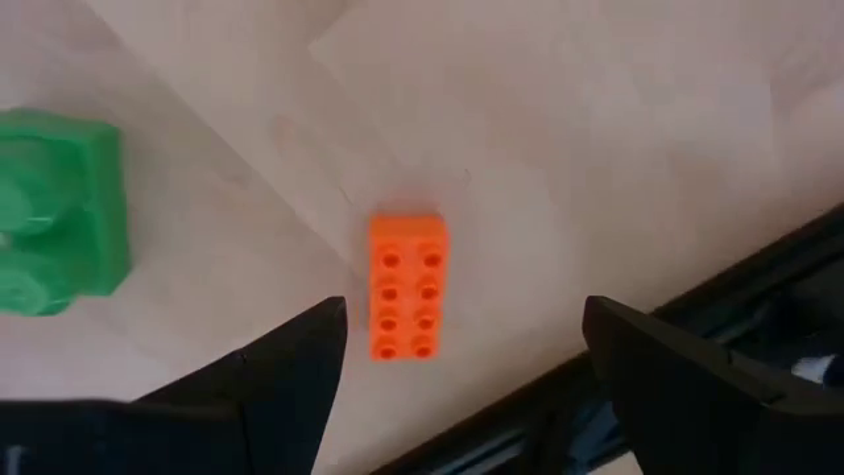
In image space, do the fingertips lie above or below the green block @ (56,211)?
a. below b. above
a.
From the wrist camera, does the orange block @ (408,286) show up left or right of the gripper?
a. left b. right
a.
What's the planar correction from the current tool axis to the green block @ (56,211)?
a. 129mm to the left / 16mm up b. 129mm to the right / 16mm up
a.
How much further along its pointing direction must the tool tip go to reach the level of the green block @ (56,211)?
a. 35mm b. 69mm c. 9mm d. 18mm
a.
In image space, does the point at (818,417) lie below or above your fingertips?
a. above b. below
b.
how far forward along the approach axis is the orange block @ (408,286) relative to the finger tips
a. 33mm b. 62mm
b.
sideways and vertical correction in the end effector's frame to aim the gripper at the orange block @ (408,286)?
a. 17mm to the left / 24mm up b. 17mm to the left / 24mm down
b.
